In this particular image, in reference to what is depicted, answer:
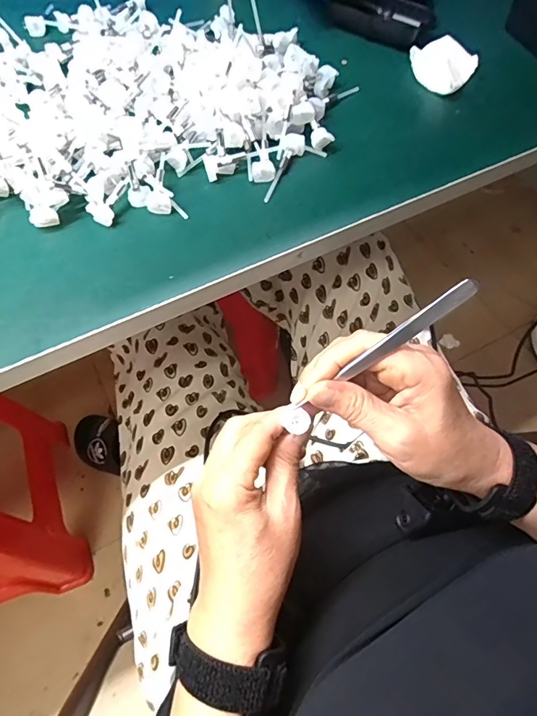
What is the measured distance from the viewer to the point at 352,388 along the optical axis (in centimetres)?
25.8

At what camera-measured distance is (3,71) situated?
42.3 centimetres

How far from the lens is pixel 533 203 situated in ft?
3.878

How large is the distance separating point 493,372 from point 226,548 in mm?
982

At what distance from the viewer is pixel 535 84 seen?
429 mm

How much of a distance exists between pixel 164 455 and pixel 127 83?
1.138 ft

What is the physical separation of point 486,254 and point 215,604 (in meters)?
1.211

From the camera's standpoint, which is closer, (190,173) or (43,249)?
(43,249)

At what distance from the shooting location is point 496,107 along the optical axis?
0.417 meters

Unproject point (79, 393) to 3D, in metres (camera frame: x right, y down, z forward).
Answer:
(-0.441, 0.082, 1.035)

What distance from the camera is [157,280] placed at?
0.314 meters

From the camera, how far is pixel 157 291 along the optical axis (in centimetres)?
31.1

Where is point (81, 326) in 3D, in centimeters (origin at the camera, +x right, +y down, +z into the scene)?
(-12.4, -2.1, 29.2)

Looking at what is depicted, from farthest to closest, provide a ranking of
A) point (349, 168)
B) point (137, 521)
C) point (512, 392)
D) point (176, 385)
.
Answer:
point (512, 392) → point (176, 385) → point (137, 521) → point (349, 168)

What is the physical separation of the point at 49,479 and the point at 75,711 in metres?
0.541

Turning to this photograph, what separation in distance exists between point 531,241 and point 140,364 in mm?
1157

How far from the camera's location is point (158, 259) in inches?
12.77

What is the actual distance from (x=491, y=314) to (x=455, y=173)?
0.838 m

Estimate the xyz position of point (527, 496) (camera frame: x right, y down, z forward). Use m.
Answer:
(0.161, 0.086, 0.275)

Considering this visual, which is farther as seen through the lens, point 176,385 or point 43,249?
point 176,385

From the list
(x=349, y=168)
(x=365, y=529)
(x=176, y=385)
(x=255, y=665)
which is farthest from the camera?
(x=176, y=385)

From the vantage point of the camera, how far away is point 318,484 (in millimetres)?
435

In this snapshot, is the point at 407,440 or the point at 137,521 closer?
the point at 407,440
